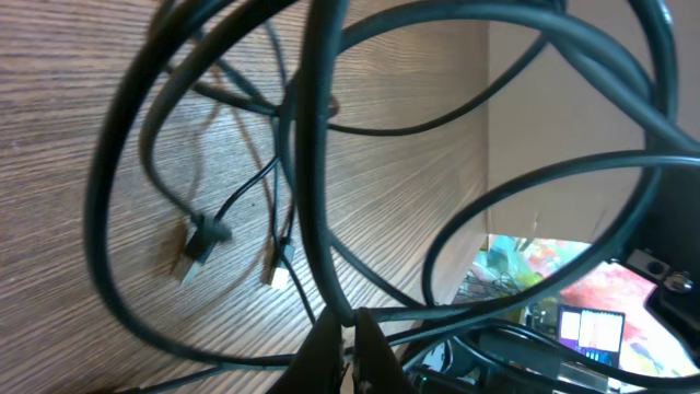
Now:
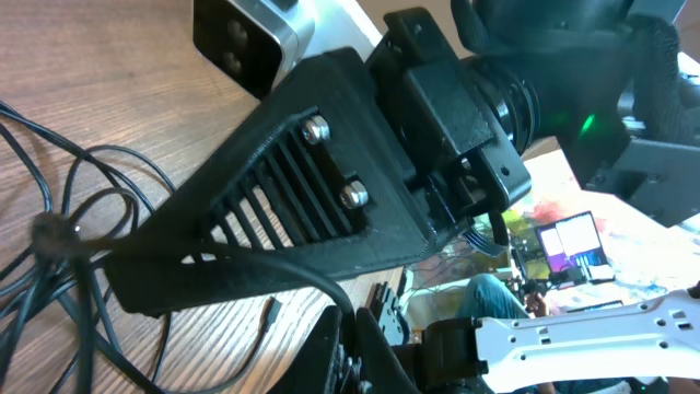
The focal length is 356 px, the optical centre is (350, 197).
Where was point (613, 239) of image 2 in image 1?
[634, 351]
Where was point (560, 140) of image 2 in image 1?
moved
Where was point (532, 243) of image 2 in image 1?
[549, 317]
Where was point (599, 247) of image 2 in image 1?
[616, 353]
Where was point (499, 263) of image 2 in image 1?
[508, 320]
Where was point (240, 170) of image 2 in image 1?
moved
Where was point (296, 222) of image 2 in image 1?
moved
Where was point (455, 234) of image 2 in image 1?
moved
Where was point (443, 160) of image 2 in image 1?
moved
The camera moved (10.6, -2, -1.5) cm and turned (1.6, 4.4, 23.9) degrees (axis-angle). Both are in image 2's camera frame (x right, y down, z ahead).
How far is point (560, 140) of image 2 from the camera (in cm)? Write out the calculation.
In image 1: it moved, so can't triangulate
Depth by eye ~ 17.4 cm
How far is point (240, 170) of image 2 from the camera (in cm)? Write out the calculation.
In image 1: it moved, so can't triangulate
Depth by eye ~ 9.2 cm
